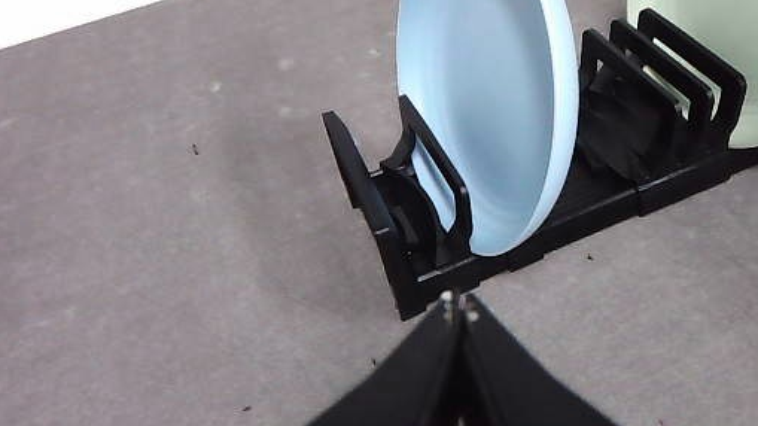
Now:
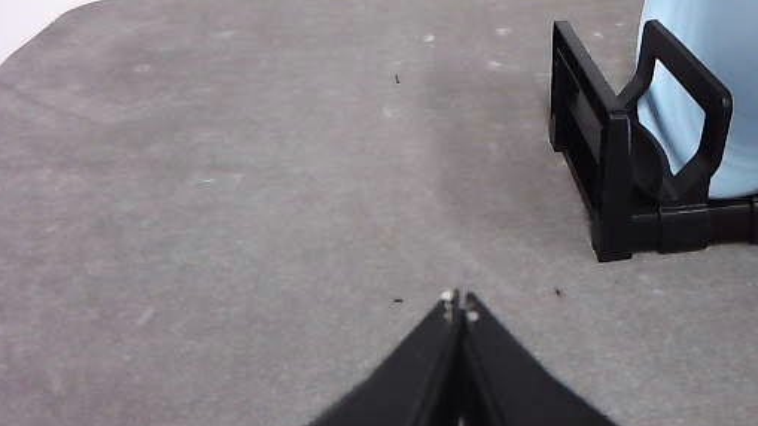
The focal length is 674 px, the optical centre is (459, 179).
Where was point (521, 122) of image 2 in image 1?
[320, 180]
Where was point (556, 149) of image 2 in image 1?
[354, 206]
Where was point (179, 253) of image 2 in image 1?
[42, 414]
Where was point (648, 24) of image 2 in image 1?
[400, 95]
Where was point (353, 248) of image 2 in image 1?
[198, 364]
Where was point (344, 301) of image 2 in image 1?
[202, 422]
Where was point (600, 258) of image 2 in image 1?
[403, 317]
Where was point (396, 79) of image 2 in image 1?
[195, 150]
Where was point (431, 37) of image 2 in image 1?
[217, 85]
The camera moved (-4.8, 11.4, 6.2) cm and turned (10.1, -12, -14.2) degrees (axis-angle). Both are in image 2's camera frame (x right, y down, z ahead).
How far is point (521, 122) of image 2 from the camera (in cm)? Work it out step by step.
Same point in image 1: (320, 180)
Lens distortion: small
With the camera's turn undone = (320, 180) rotated by (-10.1, 12, 14.2) degrees = (450, 281)
Disparity in y = 281 - 122 = 159 px
Pixels from centre = 281 - 179 = 102 px
Depth = (focal length * move down - pixels from centre * move ahead) / disparity = (674 * 11.4 - 102 * 6.2) / 159 = (7683.6 - 632.4) / 159 = 7051.2 / 159 = 44.3 cm
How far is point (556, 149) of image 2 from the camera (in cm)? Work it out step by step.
Same point in image 1: (354, 206)
Lens distortion: small
With the camera's turn undone = (354, 206) rotated by (-10.1, 12, 14.2) degrees = (476, 316)
Disparity in y = 316 - 149 = 167 px
Pixels from centre = 316 - 179 = 137 px
Depth = (focal length * move down - pixels from centre * move ahead) / disparity = (674 * 11.4 - 137 * 6.2) / 167 = (7683.6 - 849.4) / 167 = 6834.2 / 167 = 40.9 cm
